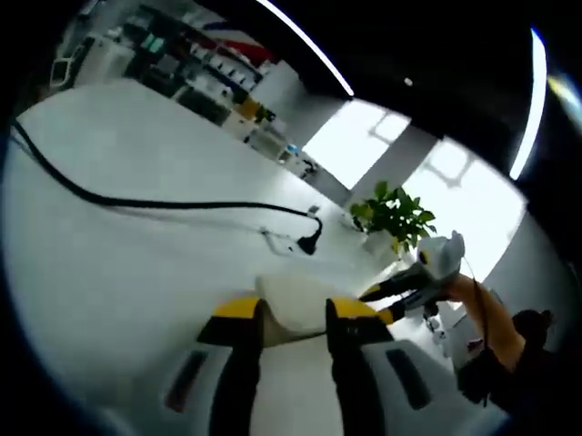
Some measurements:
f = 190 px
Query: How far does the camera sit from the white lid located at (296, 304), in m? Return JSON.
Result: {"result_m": 0.190}
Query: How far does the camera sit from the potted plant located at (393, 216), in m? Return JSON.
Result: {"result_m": 0.801}
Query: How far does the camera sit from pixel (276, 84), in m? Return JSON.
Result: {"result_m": 3.917}
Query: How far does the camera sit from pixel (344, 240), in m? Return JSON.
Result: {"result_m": 0.612}
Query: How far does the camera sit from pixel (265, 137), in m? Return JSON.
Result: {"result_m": 2.439}
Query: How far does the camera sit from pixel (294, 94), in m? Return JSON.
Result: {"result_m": 4.329}
